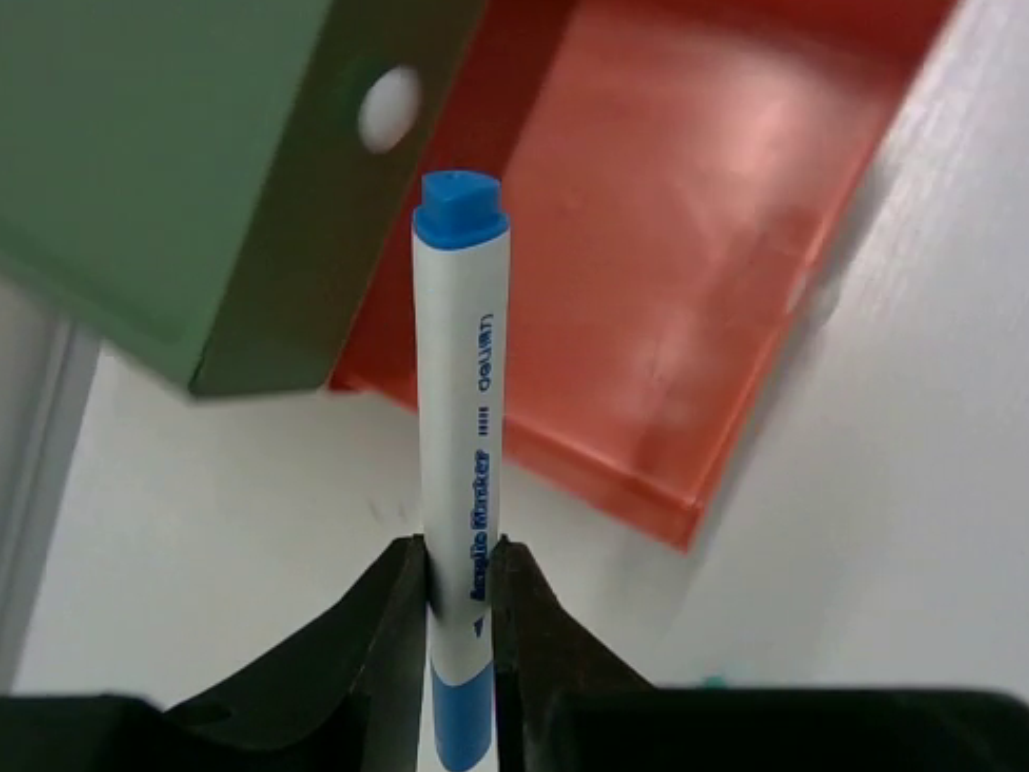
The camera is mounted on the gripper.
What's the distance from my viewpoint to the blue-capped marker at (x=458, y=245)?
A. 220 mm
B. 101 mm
B
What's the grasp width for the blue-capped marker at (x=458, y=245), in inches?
0.5 in
